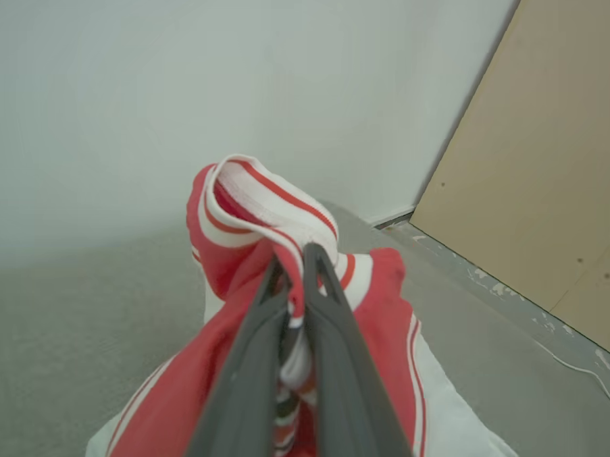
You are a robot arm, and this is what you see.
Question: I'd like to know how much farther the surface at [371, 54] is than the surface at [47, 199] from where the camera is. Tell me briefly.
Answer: It's 29.2 cm deeper.

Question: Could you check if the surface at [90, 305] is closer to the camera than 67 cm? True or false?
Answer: true

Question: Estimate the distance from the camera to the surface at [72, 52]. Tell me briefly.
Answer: The depth is 37.1 cm.

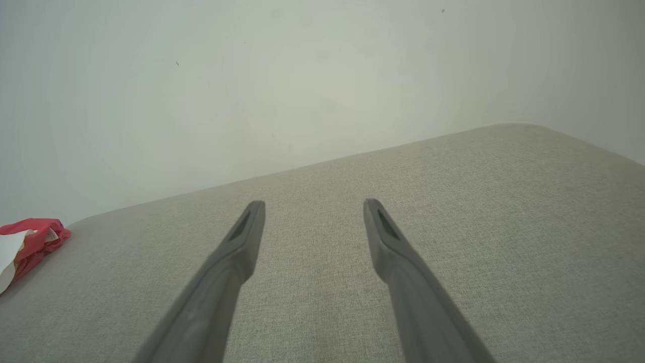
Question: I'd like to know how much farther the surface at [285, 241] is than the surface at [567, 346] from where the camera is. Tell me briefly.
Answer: It's 13.7 cm deeper.

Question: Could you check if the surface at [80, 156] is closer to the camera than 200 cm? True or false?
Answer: true

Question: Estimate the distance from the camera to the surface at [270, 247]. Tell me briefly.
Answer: The depth is 28.0 cm.

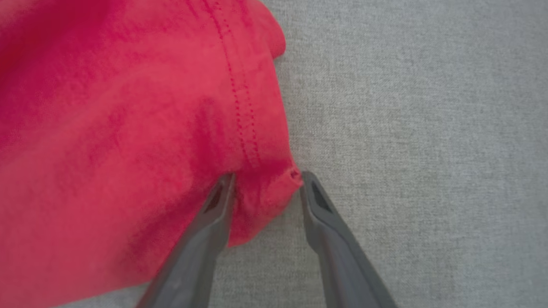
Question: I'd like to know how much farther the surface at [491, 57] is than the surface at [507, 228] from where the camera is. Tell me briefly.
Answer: It's 2.9 cm deeper.

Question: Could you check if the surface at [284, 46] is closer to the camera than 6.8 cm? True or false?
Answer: false

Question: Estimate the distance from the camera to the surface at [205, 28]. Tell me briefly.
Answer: The depth is 11.7 cm.

